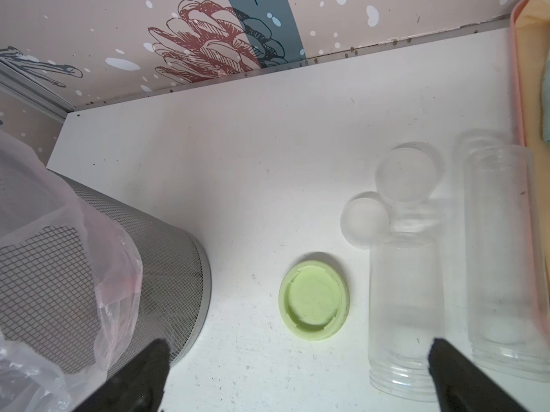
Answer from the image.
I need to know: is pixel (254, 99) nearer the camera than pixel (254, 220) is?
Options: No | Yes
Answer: No
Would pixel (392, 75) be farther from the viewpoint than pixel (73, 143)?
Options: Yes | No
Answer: No
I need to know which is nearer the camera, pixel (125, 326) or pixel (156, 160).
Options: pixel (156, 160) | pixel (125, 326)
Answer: pixel (125, 326)
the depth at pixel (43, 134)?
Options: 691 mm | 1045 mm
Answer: 691 mm
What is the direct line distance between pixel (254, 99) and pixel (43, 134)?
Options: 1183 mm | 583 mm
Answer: 583 mm
